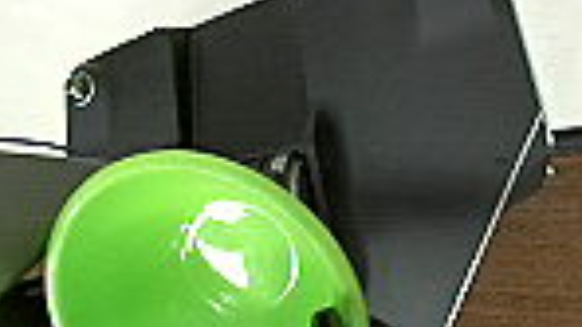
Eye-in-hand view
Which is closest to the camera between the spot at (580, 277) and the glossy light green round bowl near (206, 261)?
The glossy light green round bowl near (206, 261).
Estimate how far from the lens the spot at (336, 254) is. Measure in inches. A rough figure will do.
About 5 inches.
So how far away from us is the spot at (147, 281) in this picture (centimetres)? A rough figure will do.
About 16 centimetres.
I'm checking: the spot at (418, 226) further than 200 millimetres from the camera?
Yes.
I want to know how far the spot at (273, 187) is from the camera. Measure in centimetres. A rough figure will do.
About 11 centimetres.
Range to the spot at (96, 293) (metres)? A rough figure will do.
About 0.15 metres.
